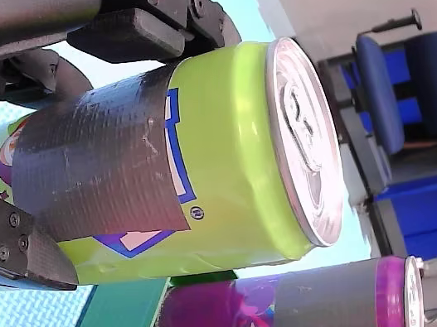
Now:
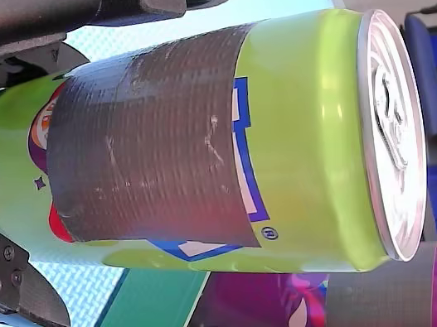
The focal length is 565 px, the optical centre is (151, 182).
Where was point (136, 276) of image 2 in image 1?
[99, 301]
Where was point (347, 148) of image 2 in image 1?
[255, 154]
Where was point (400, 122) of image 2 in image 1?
[310, 130]
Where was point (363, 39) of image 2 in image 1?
[266, 61]
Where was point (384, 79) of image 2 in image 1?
[293, 92]
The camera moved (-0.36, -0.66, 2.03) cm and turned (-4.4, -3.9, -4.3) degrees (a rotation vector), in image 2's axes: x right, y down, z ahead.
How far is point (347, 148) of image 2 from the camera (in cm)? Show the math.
In image 1: (255, 154)
Lens distortion: too large to triangulate
Depth ≈ 8.7 cm
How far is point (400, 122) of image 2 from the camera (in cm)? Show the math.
In image 1: (310, 130)
Lens distortion: too large to triangulate
Depth ≈ 10.4 cm
